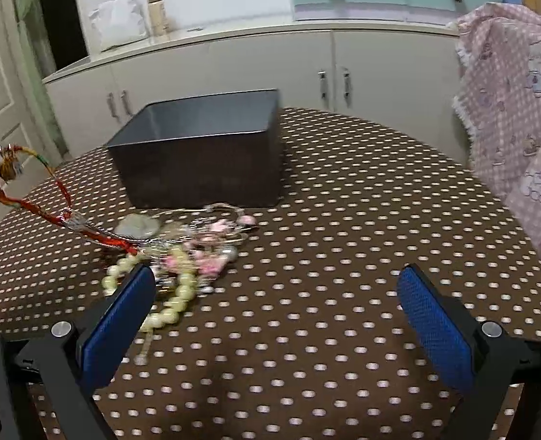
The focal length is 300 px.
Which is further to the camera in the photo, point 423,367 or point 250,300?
point 250,300

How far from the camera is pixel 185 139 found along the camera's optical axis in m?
0.21

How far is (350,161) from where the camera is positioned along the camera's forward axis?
0.28 metres

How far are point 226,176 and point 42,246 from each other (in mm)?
201

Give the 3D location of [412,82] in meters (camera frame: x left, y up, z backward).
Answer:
(-0.432, 0.403, -0.763)

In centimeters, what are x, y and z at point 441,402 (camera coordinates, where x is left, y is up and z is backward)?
(-8.5, -9.7, -11.4)

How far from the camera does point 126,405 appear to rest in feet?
0.43

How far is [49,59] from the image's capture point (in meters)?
1.67

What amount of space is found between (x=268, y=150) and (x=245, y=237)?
65 millimetres

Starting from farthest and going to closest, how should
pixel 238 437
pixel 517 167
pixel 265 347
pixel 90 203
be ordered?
1. pixel 517 167
2. pixel 90 203
3. pixel 265 347
4. pixel 238 437

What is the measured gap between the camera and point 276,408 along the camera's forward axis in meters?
0.13

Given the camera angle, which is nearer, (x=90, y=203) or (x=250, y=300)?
(x=250, y=300)

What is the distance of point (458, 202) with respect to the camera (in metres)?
0.21

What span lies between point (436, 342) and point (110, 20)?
59.64 inches

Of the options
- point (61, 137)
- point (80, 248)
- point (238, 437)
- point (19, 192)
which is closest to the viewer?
point (238, 437)

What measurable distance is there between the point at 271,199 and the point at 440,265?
138mm

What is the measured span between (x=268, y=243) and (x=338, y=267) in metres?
0.05

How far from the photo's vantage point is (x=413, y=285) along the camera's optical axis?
98mm

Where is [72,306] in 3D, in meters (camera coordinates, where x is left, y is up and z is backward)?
(0.147, -0.069, -0.183)

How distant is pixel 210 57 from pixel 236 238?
2.566 ft

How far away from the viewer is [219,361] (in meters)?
0.15

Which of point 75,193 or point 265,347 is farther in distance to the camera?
point 75,193

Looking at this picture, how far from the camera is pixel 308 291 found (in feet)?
0.59
